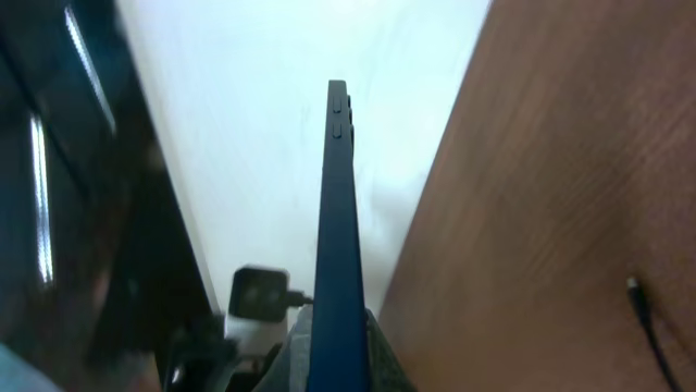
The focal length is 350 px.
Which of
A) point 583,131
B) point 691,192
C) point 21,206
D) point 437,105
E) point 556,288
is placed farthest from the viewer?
point 21,206

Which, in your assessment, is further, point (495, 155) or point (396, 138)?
point (396, 138)

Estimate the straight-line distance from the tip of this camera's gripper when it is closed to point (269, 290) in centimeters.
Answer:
20.8

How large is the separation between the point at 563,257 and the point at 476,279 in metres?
0.15

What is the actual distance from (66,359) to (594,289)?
75.48 inches

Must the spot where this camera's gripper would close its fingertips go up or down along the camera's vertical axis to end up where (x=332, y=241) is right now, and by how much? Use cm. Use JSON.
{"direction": "up", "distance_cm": 2.3}

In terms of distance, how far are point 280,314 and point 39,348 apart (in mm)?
1744

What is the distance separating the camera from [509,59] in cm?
36.8

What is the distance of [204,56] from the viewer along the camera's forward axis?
0.38 metres

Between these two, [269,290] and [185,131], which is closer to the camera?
[269,290]

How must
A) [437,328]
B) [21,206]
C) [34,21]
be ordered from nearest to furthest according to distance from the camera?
[437,328]
[21,206]
[34,21]

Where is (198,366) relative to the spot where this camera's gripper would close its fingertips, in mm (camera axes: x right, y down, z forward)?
(-91, 71, 122)

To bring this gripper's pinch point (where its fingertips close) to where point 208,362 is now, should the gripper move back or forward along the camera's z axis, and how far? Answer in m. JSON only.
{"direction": "forward", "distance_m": 0.124}

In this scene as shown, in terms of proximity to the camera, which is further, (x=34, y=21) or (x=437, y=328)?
(x=34, y=21)

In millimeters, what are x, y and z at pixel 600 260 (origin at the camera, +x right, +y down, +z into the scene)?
(201, 52, 274)

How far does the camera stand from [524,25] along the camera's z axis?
0.34 m

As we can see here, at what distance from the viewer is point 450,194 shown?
50.0 cm

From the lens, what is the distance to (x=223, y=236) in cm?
58.9

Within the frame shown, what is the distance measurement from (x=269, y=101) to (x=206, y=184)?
0.16 metres

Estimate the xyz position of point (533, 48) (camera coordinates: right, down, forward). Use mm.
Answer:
(180, -140, 335)

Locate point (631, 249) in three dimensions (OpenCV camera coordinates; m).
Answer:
(0.205, 0.039, 0.250)

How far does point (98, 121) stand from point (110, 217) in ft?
1.99

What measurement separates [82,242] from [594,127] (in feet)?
6.95

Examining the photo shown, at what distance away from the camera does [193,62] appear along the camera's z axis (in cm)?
37.8

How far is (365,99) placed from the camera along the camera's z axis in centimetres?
45.0

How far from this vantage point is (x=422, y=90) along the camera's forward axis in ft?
1.50

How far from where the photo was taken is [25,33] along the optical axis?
74.67 inches
